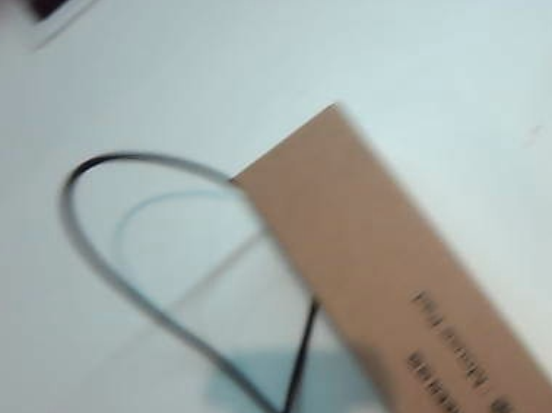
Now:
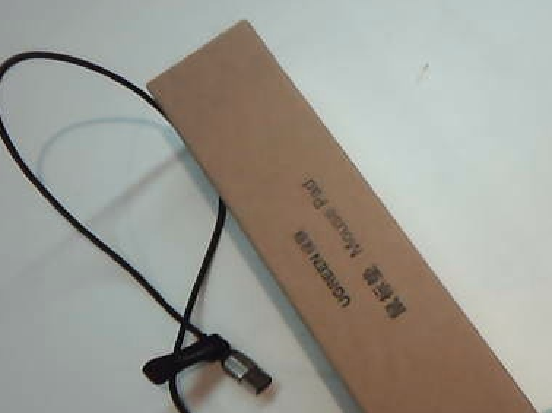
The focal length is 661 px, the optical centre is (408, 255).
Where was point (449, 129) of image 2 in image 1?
out of view
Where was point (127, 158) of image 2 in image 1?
[208, 236]
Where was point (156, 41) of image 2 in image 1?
[230, 100]
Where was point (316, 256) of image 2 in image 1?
[433, 384]
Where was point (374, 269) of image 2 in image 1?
[503, 402]
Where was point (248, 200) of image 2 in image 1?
[353, 316]
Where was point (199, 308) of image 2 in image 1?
[297, 408]
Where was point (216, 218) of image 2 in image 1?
[309, 309]
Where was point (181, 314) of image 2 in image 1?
[279, 412]
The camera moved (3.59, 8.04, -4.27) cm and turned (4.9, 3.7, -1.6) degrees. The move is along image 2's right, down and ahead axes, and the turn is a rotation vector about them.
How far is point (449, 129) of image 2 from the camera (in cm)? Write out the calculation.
Same point in image 1: out of view, so can't triangulate
Estimated depth ≈ 41.1 cm
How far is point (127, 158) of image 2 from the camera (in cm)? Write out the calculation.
Same point in image 1: (208, 236)
Lens distortion: small
Corrected for the turn = (208, 236) rotated by (-4.9, -3.7, 1.6) degrees = (160, 286)
Parallax in y = 286 - 158 = 128 px
Pixels from centre = 286 - 255 = 31 px
Depth = (focal length × move down - pixels from centre × move ahead) / parallax = (661 × 8.04 - 31 × (-4.27)) / 128 = (5314.44 - (-132.37)) / 128 = 5446.81 / 128 = 42.6 cm
